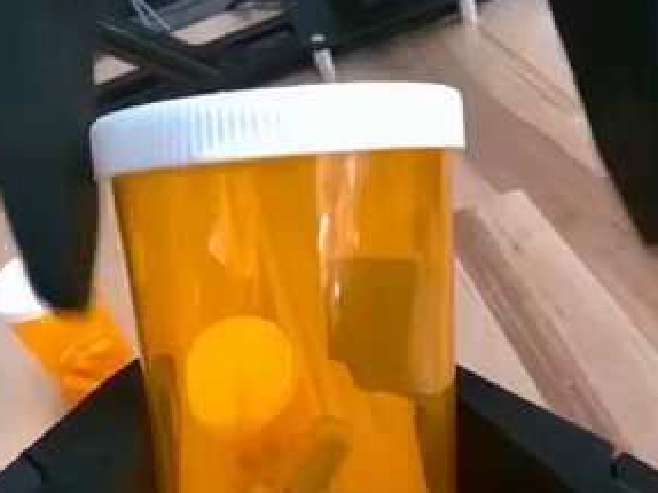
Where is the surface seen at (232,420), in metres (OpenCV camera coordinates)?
(-0.010, 0.019, 0.078)

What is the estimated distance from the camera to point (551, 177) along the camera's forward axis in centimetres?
37.7

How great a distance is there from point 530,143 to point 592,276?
0.108 metres

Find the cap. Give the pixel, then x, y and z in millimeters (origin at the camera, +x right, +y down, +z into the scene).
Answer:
(276, 127), at (-5, -12, 73)

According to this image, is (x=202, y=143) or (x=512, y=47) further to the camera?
(x=512, y=47)

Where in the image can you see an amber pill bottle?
(283,420)

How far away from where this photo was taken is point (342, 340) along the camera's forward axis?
0.079 m

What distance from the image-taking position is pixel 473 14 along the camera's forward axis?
21.17 inches

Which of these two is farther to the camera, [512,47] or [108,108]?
[108,108]

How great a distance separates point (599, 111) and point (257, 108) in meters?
0.047

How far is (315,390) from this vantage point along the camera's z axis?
79 mm

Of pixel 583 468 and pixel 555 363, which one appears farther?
pixel 555 363

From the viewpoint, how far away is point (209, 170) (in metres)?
0.075

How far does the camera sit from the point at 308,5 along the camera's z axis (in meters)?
0.573

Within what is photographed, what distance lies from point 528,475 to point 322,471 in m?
0.021

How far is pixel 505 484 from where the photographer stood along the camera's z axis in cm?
8.1

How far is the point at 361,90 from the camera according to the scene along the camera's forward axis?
2.97 inches

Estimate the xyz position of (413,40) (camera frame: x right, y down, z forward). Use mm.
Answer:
(58, -146, 541)

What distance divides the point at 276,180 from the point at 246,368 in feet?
0.065
